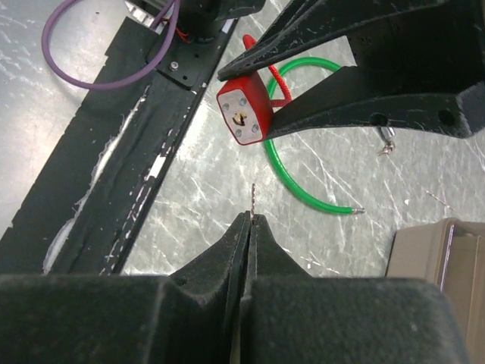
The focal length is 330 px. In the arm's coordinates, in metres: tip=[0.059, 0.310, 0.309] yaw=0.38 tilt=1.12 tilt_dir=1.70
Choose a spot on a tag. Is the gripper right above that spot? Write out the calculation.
Tag: pixel (243, 113)
Where the gripper would land: (151, 235)
Error right in the image ≈ 0.003 m
Error up in the image ≈ 0.058 m
Image right, in the arm's axes = (cos(yaw), sin(yaw)) = (cos(0.38), sin(0.38)) = (0.929, 0.371)
Image up, in the arm's axes = (-sin(yaw), cos(yaw)) = (-0.371, 0.929)
Move = error right × image right + error up × image up = 0.003 × (0.929, 0.371) + 0.058 × (-0.371, 0.929) = (-0.019, 0.055) m
New position = tip + move = (0.059, 0.310) + (-0.019, 0.055) = (0.040, 0.365) m
Distance to move = √((-0.019)² + 0.055²) = 0.058 m
Lined up (within 0.02 m)? 0.058 ≥ 0.02, so no
